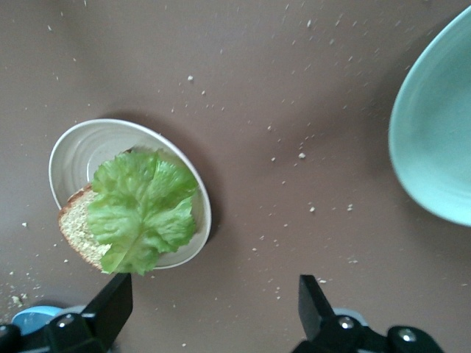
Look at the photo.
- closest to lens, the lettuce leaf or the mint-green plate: mint-green plate
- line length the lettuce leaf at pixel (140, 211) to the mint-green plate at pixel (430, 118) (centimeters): 28
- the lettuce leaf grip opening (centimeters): 12
